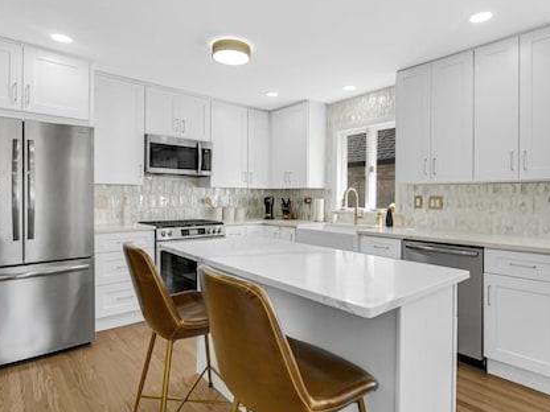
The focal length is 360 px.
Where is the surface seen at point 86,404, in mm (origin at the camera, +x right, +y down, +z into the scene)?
(-1108, 1173, 2207)

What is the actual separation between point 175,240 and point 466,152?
277 cm

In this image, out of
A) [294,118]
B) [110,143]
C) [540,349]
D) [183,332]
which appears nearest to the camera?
[183,332]

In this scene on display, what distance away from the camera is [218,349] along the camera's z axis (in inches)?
47.5

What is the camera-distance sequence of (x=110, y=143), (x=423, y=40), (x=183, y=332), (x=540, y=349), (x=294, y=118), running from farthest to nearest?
(x=294, y=118), (x=110, y=143), (x=423, y=40), (x=540, y=349), (x=183, y=332)

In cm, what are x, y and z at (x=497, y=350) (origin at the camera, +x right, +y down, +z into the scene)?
(154, 99, 244)

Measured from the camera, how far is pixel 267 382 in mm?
1046

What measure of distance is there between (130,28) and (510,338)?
3407 millimetres

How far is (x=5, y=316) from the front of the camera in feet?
8.76

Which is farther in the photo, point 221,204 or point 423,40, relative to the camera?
point 221,204

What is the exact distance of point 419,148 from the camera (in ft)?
10.5

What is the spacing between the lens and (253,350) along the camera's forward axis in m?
1.05

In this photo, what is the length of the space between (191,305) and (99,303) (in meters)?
1.81

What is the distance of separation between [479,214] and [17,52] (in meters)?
3.99

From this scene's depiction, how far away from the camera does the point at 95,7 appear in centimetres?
232

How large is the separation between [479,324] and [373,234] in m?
1.04

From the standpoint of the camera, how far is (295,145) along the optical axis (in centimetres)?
460

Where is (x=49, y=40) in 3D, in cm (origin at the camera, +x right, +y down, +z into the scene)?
(-172, -127, 281)

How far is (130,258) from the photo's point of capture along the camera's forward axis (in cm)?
170

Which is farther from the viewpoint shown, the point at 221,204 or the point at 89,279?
the point at 221,204

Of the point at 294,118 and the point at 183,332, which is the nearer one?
the point at 183,332

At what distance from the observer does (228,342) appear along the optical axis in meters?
1.13

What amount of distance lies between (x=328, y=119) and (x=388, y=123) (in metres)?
0.90
